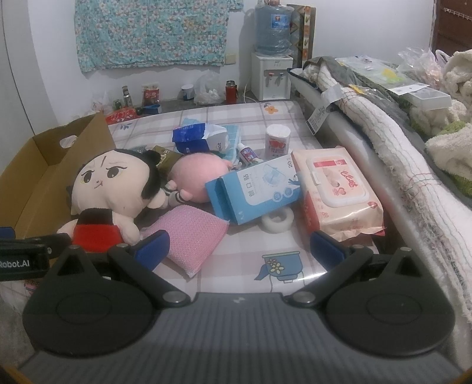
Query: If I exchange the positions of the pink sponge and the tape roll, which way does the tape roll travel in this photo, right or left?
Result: left
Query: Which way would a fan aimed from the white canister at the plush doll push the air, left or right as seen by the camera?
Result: left
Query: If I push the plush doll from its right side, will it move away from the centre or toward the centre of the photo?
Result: away from the centre
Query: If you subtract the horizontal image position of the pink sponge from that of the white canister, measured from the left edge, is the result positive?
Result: yes
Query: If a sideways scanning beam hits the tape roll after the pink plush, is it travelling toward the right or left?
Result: right
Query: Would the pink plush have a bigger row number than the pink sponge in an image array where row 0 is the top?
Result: no
